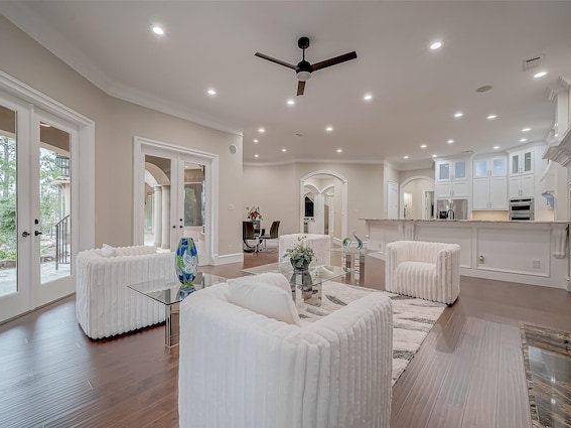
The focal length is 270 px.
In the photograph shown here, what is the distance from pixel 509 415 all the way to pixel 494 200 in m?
7.79

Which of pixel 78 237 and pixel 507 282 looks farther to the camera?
pixel 507 282

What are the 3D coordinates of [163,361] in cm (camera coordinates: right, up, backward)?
(-95, -115, -208)

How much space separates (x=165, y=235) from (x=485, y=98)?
19.9ft

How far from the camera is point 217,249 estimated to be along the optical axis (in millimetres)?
5710

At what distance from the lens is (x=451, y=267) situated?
3363 mm

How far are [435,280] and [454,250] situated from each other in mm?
472

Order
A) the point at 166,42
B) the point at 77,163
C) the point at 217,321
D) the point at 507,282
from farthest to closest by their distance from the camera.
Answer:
the point at 507,282, the point at 77,163, the point at 166,42, the point at 217,321

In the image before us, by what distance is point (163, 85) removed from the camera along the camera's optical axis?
13.4 ft

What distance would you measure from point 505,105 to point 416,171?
600 cm

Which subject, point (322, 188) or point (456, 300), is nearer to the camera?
point (456, 300)

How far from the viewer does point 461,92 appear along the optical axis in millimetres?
4217

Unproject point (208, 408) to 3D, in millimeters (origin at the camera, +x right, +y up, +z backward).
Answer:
(-318, -808, -1106)

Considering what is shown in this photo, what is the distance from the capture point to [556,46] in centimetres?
306

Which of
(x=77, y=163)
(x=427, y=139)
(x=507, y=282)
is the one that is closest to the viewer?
(x=77, y=163)

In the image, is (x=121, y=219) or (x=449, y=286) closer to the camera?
(x=449, y=286)

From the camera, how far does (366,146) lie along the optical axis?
7.69 meters

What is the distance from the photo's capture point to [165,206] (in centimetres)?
503

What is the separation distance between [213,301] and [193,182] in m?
4.63

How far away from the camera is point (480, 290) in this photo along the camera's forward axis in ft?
13.3

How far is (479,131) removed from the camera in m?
6.12

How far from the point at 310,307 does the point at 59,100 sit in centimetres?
393

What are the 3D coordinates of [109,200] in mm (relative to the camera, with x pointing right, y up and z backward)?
(-2723, 199, -4110)
